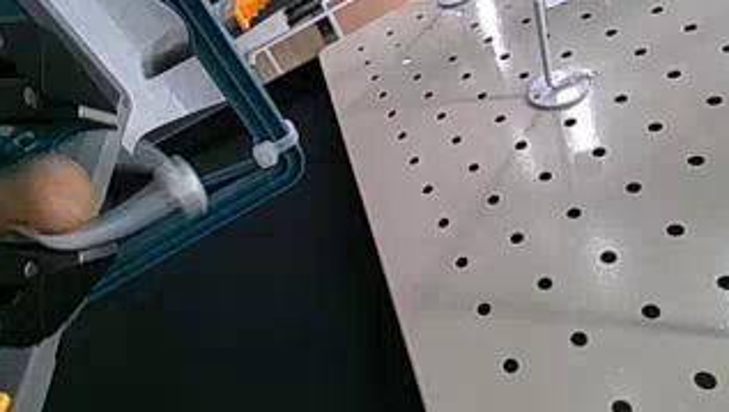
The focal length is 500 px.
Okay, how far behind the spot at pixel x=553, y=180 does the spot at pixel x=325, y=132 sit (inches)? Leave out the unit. 5.7
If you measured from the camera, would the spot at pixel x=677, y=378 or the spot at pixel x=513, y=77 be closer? spot at pixel x=677, y=378
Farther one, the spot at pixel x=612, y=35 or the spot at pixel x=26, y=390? spot at pixel x=612, y=35
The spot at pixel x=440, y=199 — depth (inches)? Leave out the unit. 11.3
